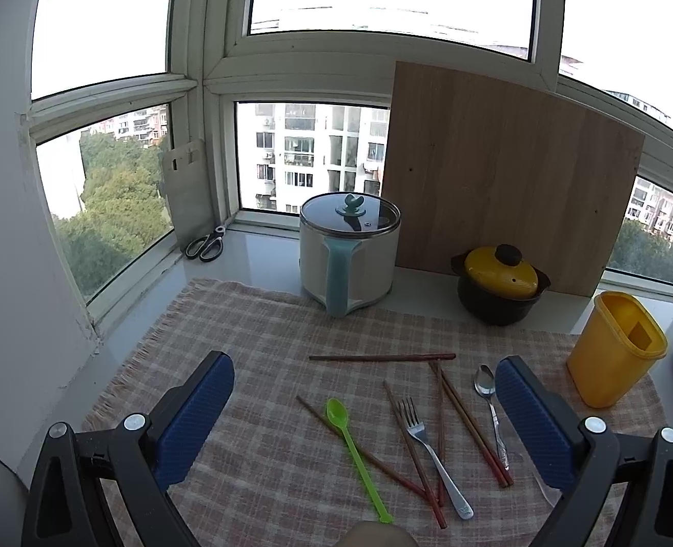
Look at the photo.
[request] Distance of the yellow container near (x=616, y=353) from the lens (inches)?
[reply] 11 inches
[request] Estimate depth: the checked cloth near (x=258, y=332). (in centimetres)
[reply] 48 centimetres
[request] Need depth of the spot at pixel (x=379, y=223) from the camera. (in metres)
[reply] 0.49 metres
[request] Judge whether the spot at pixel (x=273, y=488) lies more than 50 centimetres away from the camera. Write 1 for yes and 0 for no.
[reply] 0
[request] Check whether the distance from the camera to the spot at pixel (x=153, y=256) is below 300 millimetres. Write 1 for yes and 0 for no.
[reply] 0
